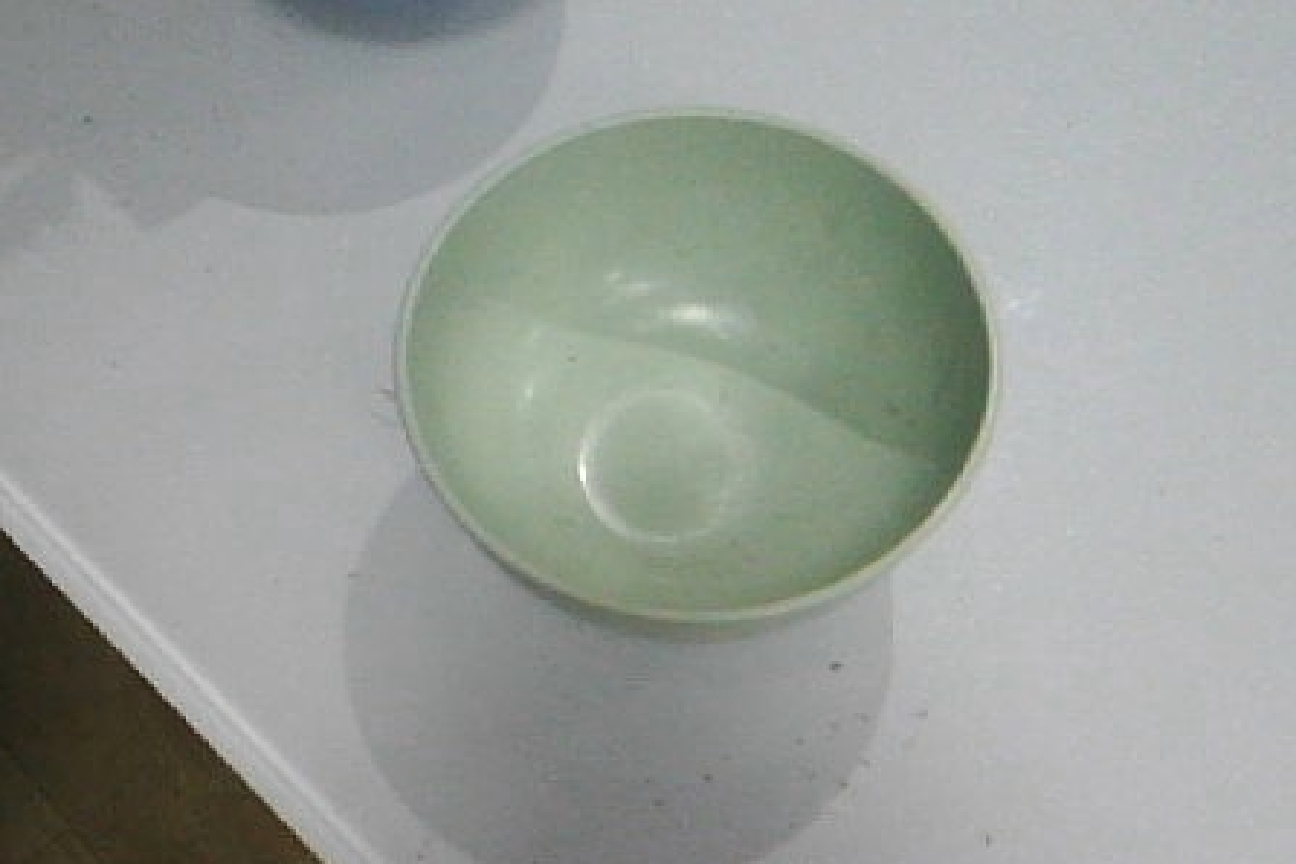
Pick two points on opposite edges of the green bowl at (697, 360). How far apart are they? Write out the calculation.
Real span ≈ 12.8 cm
Opposite edges: (402, 345), (989, 390)
Span in the image = √((989 − 402)² + (390 − 345)²) = 589 px
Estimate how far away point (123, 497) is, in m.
0.373
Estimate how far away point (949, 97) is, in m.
0.423
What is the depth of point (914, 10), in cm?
43.7
